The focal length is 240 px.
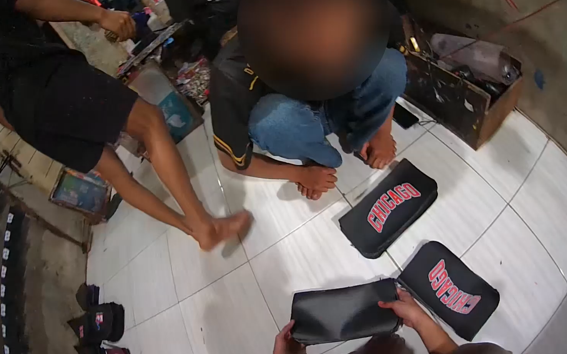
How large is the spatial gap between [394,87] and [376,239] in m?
0.409

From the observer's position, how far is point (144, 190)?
683 mm

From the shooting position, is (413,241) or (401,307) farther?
(413,241)

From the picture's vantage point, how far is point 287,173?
0.761 meters

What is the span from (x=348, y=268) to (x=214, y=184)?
2.326 feet

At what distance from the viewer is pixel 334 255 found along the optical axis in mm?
672

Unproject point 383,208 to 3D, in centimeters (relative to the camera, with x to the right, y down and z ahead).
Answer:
(28.5, 9.1, 63.3)

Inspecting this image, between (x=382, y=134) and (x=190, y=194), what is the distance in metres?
0.631

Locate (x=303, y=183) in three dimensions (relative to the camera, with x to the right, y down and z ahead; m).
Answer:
(0.067, 0.023, 0.811)

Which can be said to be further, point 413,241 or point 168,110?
point 168,110

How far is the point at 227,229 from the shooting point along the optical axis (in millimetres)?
783

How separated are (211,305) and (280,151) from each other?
0.649 m

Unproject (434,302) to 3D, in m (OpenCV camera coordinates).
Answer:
(0.376, 0.323, 0.450)

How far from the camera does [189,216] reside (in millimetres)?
702

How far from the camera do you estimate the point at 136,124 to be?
1.943 feet

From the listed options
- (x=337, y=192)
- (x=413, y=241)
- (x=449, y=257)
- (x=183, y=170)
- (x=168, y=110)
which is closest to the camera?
(x=449, y=257)

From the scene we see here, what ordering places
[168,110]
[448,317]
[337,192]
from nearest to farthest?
[448,317], [337,192], [168,110]

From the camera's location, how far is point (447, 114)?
654 millimetres

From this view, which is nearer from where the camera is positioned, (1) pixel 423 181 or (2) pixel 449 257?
(2) pixel 449 257

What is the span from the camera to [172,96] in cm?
130.3

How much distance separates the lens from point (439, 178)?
60.6 centimetres

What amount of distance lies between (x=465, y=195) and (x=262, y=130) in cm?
60.2

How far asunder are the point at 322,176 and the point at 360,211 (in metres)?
0.191
